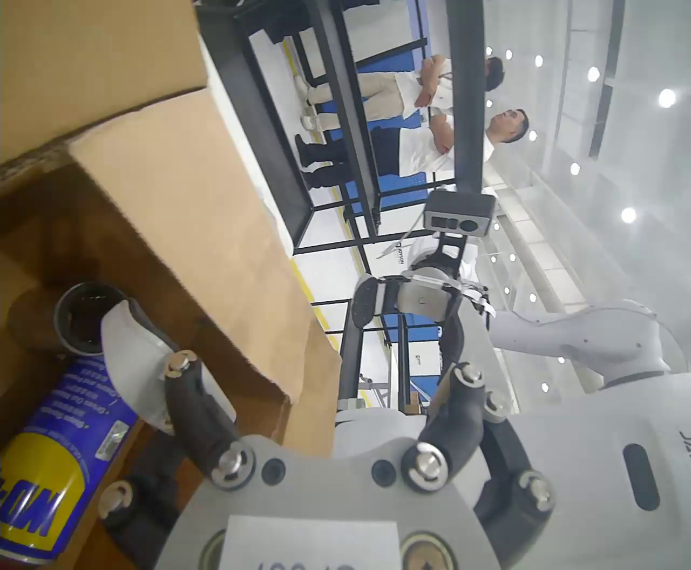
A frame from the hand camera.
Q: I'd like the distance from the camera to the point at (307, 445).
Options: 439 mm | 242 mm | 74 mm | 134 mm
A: 242 mm
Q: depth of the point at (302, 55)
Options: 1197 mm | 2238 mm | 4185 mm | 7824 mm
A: 2238 mm
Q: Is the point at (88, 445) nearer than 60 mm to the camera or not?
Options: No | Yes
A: No
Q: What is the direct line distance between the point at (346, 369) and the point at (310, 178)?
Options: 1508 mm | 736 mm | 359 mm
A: 1508 mm
